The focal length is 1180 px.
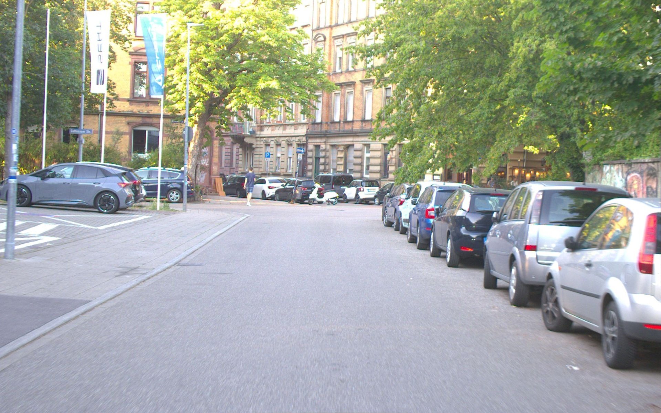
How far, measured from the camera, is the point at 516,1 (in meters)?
31.7

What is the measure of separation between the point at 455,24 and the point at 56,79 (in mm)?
21143

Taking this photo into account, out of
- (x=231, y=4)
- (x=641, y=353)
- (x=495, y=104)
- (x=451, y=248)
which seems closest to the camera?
(x=641, y=353)

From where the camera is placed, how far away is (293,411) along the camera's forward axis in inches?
302

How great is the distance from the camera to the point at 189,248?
24207 mm

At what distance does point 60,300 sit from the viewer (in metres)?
13.8

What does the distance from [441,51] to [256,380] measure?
24.1 m

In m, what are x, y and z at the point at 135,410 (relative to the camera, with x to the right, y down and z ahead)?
(-1.24, 1.33, 7.60)

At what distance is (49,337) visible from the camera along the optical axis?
36.0ft

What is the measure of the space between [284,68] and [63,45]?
11142mm

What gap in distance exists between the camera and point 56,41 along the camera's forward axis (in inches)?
1908

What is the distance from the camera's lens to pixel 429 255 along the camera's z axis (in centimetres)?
2441

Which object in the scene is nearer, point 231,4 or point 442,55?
point 442,55

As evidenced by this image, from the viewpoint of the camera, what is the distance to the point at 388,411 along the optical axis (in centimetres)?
776

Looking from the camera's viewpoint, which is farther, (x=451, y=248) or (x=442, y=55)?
(x=442, y=55)

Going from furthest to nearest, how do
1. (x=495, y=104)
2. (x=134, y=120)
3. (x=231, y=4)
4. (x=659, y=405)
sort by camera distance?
(x=134, y=120) → (x=231, y=4) → (x=495, y=104) → (x=659, y=405)

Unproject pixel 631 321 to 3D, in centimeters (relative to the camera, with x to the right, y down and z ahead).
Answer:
(245, 96, 950)

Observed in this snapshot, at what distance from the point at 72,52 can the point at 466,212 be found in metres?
28.6

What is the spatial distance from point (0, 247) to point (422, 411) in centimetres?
1449

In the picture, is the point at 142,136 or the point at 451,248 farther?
the point at 142,136

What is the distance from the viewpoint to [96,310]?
13.3 metres

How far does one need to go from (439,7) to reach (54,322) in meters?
23.4

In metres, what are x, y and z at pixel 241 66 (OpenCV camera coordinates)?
(-4.27, -6.61, 57.74)
